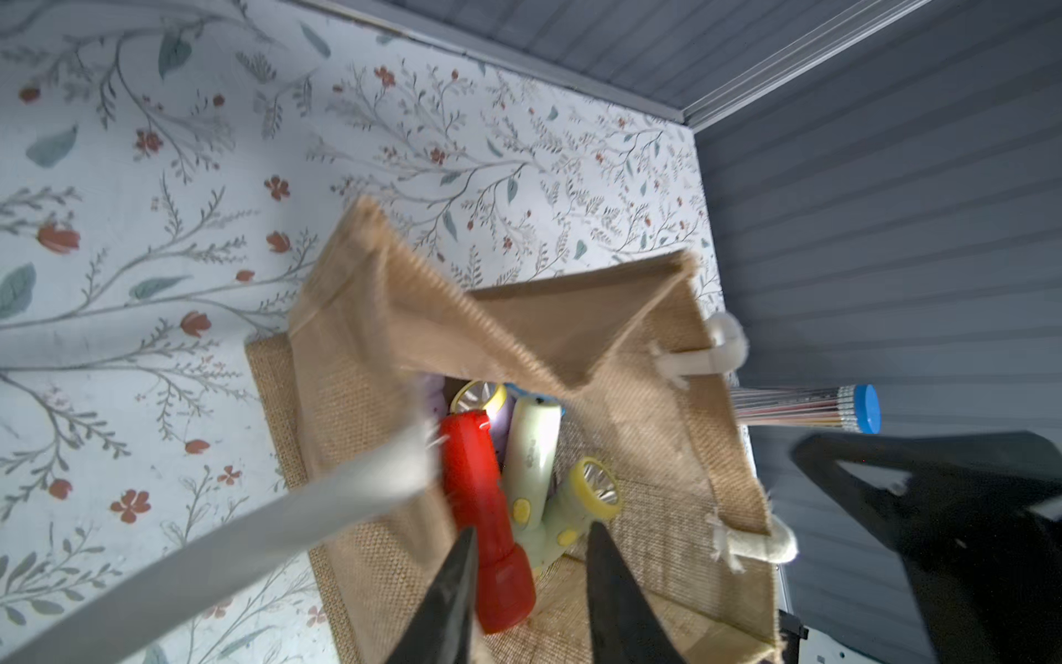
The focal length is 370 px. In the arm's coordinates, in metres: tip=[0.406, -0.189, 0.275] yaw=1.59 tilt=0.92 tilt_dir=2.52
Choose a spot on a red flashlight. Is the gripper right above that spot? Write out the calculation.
Red flashlight: at (470, 464)
Where the gripper would land: (332, 460)
Offset right in the picture ≈ 0.046 m
Offset up in the picture ≈ 0.006 m
Picture right, in the arm's axes = (cos(yaw), sin(yaw)) = (cos(1.59), sin(1.59)) = (-0.019, 1.000)
Picture up, in the arm's axes = (-sin(yaw), cos(yaw)) = (-1.000, -0.019)
Move = offset right · picture right + offset up · picture up = 0.046 · (-0.019, 1.000) + 0.006 · (-1.000, -0.019) = (-0.007, 0.046) m
Goal = tip + move = (0.406, -0.189) + (-0.007, 0.046) = (0.399, -0.143) m
Length of the move = √((-0.007)² + 0.046²) = 0.047 m
Lined up (within 0.02 m)? 0.047 ≥ 0.02, so no
